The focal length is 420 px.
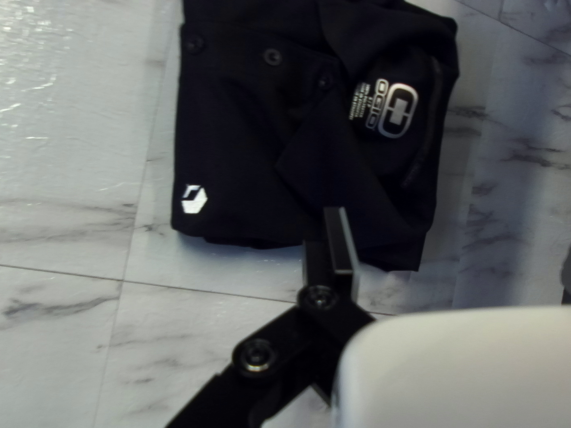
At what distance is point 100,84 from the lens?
29.1 centimetres

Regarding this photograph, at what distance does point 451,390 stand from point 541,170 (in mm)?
478

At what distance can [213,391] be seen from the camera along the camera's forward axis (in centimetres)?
8.8

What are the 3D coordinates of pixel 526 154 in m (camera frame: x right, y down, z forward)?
(0.260, -0.064, 0.450)

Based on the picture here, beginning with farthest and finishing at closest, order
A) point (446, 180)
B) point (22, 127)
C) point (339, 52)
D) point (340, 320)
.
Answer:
point (446, 180) → point (339, 52) → point (22, 127) → point (340, 320)

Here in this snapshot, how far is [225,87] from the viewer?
281mm

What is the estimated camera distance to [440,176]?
1.336 ft

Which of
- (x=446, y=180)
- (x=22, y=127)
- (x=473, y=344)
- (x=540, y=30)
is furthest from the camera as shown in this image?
(x=540, y=30)

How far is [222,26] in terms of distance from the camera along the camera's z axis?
29.2 centimetres

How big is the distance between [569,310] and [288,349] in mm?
56

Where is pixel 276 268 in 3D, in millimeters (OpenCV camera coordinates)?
(-7, 45, 345)

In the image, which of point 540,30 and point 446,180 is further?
point 540,30

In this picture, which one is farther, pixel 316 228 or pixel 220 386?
pixel 316 228

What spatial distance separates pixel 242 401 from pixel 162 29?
29.1 cm

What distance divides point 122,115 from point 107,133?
0.054ft

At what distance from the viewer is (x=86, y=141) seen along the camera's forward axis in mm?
289

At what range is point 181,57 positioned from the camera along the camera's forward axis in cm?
28.3

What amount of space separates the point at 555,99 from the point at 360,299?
32.0 centimetres

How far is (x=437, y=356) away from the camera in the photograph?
0.226ft

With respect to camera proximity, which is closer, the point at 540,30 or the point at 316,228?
the point at 316,228

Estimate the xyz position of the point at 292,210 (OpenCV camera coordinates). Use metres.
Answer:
(0.005, -0.003, 0.324)

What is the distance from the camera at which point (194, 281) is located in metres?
0.320
